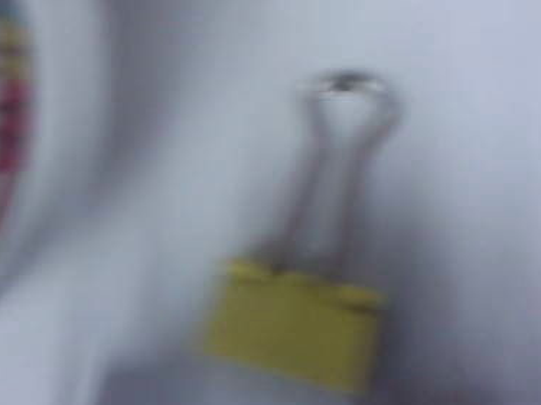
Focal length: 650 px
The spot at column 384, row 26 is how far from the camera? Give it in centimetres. 10.3 centimetres.
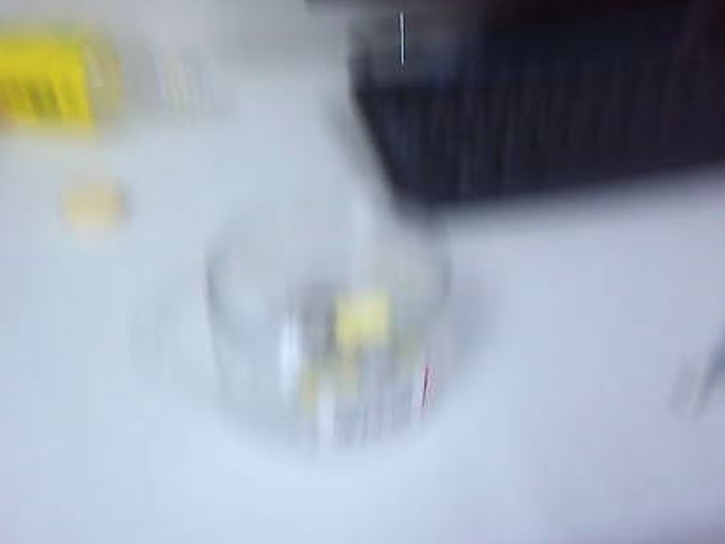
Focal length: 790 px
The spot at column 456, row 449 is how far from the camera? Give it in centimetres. 31.5 centimetres.
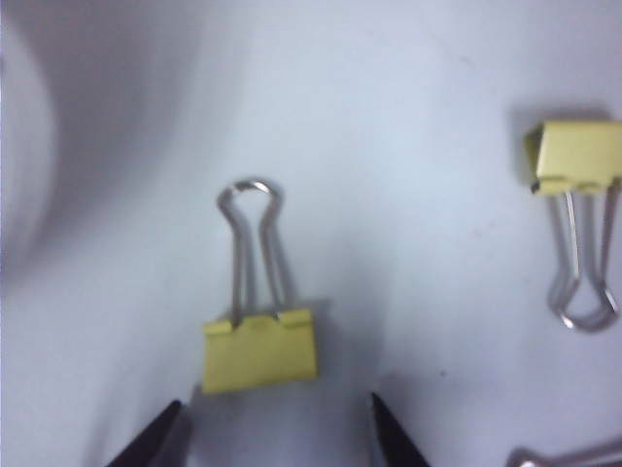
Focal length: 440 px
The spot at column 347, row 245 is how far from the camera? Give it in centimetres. 10.1 centimetres.
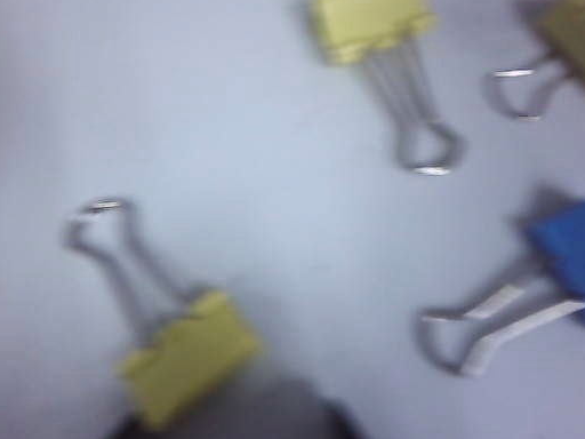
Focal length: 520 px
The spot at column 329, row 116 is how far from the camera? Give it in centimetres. 11.4 centimetres.
